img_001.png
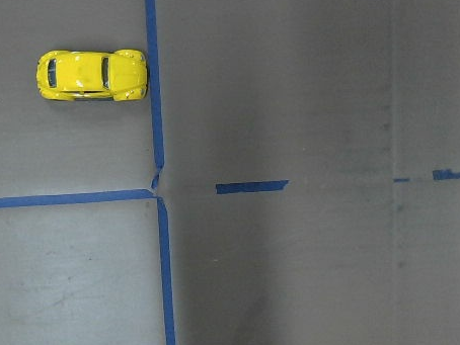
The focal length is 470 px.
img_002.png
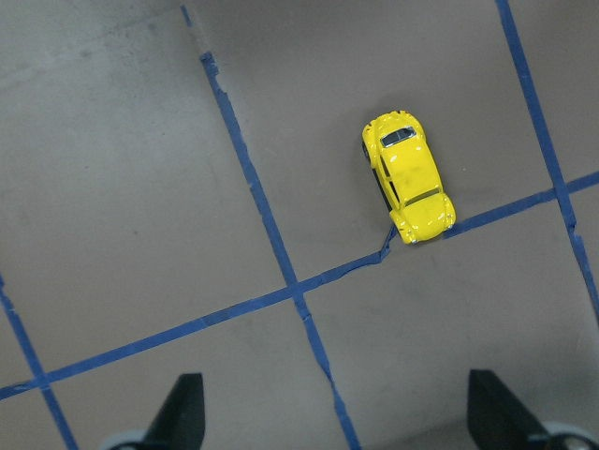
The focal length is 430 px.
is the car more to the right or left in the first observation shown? Left
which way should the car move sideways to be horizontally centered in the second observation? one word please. Left
